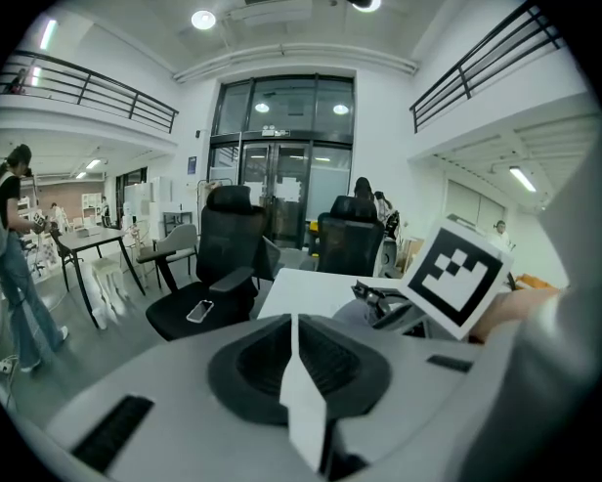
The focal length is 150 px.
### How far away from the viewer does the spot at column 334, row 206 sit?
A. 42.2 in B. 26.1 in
A. 42.2 in

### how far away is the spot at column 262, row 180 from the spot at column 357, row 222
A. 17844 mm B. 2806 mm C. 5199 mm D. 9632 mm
B. 2806 mm

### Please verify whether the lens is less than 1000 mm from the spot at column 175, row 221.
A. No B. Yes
A. No

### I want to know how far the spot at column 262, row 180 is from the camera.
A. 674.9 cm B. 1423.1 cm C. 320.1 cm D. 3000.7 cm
C. 320.1 cm

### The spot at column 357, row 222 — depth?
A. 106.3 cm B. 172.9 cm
A. 106.3 cm

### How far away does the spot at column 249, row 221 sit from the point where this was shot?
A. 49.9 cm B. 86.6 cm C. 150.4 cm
B. 86.6 cm

